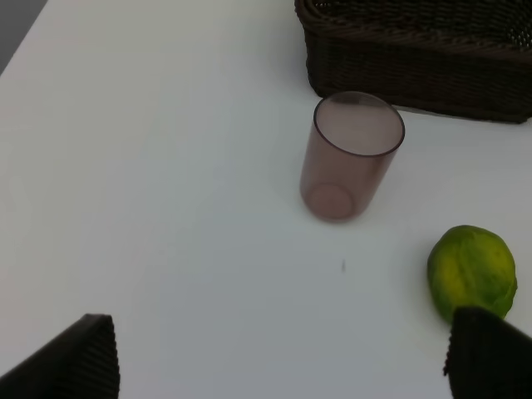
> In the camera image, is it false that the green-yellow fruit at 471,269 isn't on the mauve cup's right?
yes
> After a pan to centre the mauve cup that goes twice as far as needed, on which side of centre does the mauve cup end up, right or left?
left
> Is the green-yellow fruit at 471,269 most distant from the right or left edge of the photo?
left
